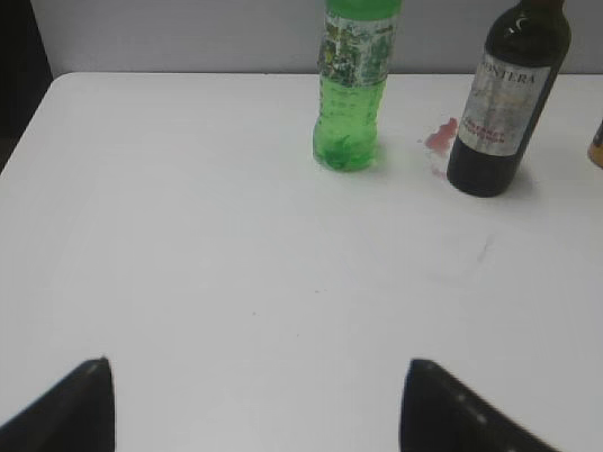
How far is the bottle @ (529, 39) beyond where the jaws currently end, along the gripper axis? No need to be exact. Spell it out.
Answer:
Thirty-three centimetres
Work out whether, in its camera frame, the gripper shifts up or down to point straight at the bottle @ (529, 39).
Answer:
Up
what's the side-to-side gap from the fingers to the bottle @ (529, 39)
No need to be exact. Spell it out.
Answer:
Right twenty centimetres
